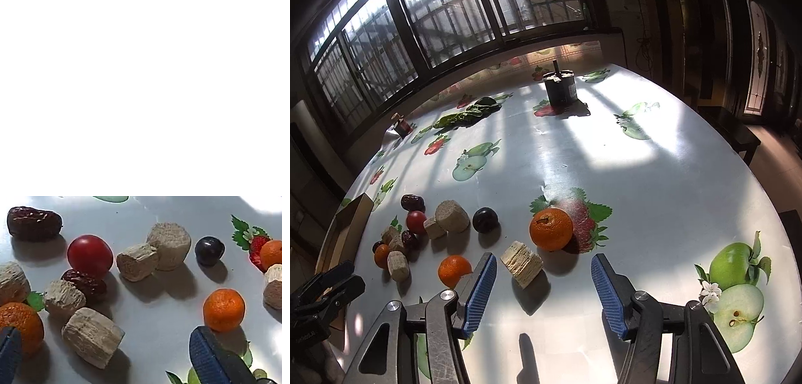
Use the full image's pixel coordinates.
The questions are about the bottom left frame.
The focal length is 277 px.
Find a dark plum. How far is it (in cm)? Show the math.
Location: (210, 249)
Edge pixels: (201, 267), (215, 237)
Apparent size = √((215 - 201)² + (267 - 237)²) = 33 px
Actual size ≈ 2.8 cm
Distance = focal length × actual size / apparent size = 277 × 2.8 / 33 = 23.5 cm
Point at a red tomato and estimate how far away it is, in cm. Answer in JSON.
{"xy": [91, 255], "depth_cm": 18.8}
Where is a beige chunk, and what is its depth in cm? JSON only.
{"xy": [93, 337], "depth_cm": 14.6}
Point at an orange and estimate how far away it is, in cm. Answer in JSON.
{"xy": [225, 310], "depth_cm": 17.1}
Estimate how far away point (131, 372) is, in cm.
15.9
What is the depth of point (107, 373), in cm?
15.7
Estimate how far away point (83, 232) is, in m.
0.233
